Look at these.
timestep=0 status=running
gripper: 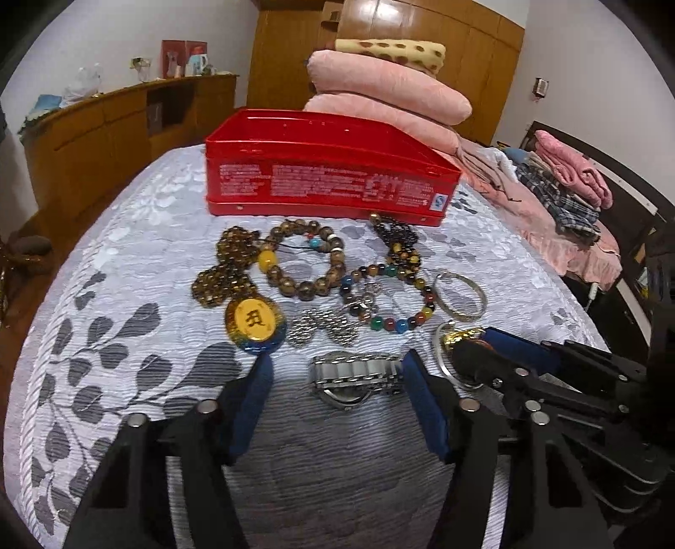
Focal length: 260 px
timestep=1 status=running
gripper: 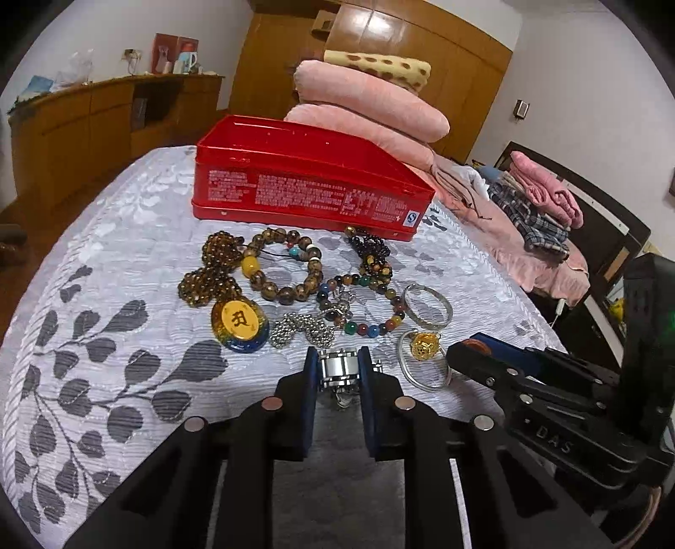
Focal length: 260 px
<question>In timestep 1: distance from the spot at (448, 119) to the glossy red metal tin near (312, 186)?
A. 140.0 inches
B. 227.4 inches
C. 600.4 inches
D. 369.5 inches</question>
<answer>A</answer>
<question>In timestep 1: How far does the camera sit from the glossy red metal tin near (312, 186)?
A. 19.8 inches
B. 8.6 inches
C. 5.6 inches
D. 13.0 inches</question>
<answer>B</answer>
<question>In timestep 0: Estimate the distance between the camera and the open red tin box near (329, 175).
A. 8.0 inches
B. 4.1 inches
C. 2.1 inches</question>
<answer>A</answer>
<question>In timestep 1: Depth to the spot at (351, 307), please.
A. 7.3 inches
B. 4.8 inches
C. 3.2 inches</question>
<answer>A</answer>
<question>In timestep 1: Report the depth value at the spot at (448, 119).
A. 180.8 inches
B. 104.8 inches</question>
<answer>B</answer>
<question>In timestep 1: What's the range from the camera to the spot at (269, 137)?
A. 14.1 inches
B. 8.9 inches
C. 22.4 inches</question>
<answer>A</answer>
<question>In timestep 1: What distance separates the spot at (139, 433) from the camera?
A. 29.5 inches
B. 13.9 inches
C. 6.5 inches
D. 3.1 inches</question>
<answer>D</answer>
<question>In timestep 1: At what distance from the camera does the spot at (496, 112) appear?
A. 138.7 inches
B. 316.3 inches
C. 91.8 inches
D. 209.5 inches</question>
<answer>C</answer>
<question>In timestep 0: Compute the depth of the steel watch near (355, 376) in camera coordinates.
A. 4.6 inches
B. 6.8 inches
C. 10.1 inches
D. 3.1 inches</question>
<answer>A</answer>
